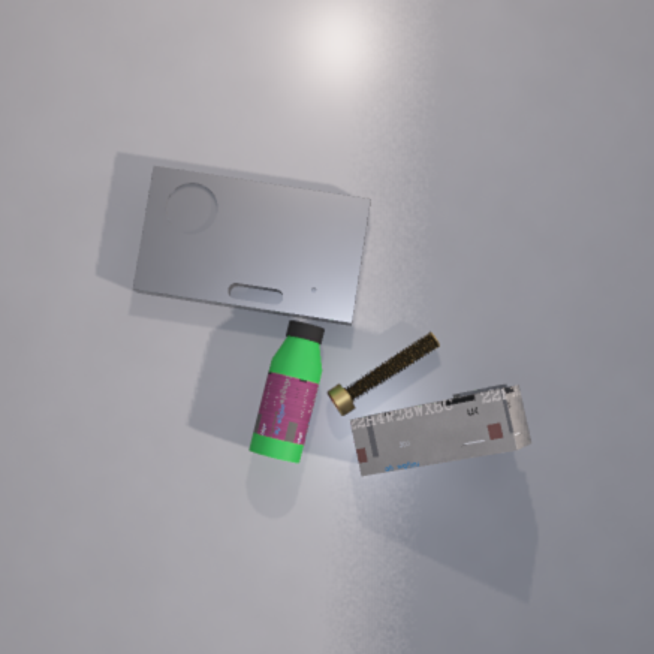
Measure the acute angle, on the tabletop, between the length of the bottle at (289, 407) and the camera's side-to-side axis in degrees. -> 76
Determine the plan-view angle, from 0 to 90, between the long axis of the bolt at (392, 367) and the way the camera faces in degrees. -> 55
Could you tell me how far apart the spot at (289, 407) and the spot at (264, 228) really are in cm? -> 15
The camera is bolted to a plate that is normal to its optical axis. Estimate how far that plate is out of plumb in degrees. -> 84
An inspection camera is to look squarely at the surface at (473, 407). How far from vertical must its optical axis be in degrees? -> 28
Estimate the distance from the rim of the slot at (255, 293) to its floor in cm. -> 2
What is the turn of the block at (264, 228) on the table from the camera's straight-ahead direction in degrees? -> 84
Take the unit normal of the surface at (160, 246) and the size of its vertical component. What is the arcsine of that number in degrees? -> 90
